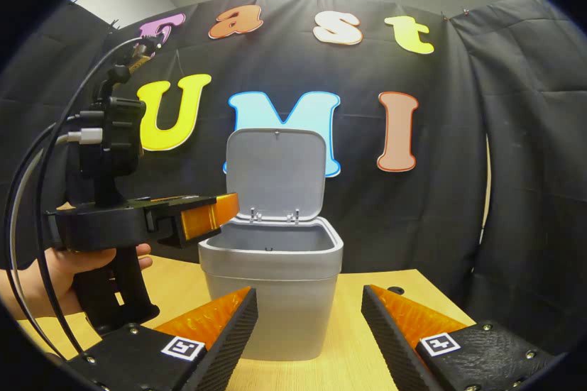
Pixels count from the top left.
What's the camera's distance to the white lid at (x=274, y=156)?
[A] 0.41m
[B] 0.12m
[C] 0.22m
[A] 0.41m
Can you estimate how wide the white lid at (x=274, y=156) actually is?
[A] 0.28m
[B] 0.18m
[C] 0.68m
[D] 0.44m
[B] 0.18m
